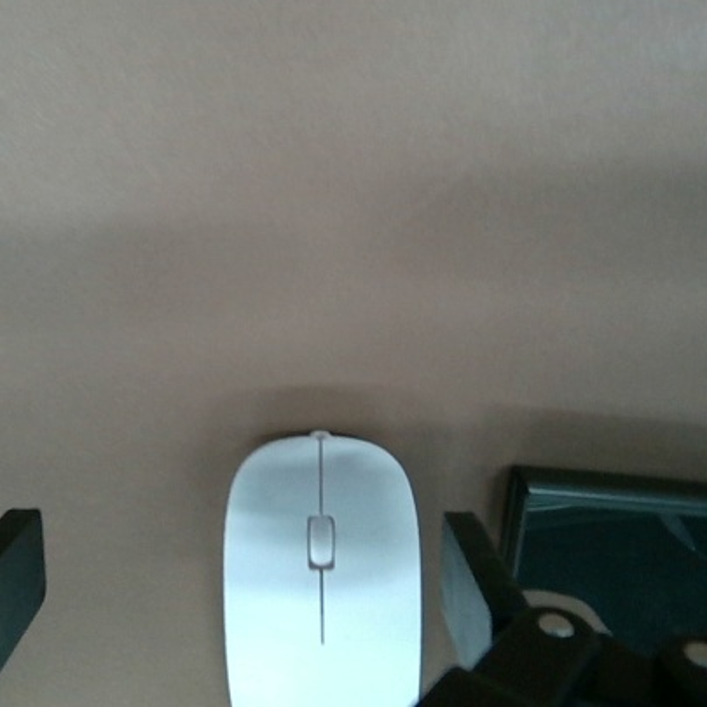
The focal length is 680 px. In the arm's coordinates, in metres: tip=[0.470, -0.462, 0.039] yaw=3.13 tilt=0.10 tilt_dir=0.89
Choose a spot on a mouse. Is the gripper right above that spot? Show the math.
Mouse: pixel (323, 566)
Spot straight below the gripper: (255, 496)
Offset right in the picture ~ 0.019 m
Offset up in the picture ~ -0.018 m
Picture right, in the arm's axes = (cos(yaw), sin(yaw)) = (cos(3.13), sin(3.13)) = (-1.000, 0.012)
Picture up, in the arm's axes = (-sin(yaw), cos(yaw)) = (-0.012, -1.000)
Move = offset right * picture right + offset up * picture up = 0.019 * (-1.000, 0.012) + (-0.018) * (-0.012, -1.000) = (-0.019, 0.018) m
Goal = tip + move = (0.470, -0.462) + (-0.019, 0.018) = (0.451, -0.444) m
Length of the move = sqrt((-0.019)**2 + 0.018**2) = 0.026 m
Lined up (within 0.02 m)? 0.026 >= 0.02, so no
